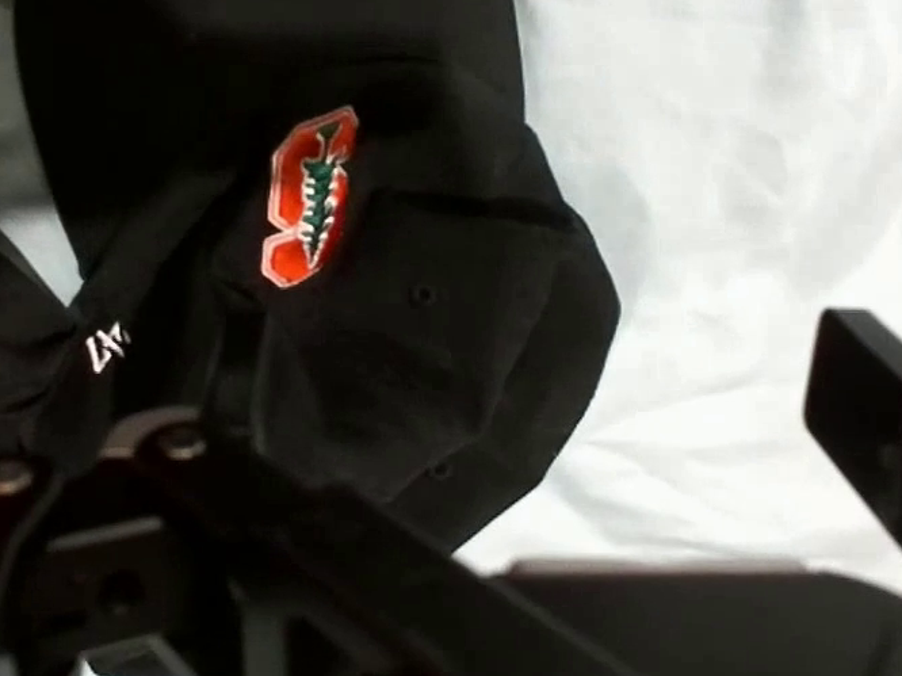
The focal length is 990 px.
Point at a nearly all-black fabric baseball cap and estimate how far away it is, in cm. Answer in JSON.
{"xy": [305, 190], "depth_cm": 29.9}
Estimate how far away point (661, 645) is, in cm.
8.7
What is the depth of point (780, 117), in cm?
36.9
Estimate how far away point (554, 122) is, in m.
0.34
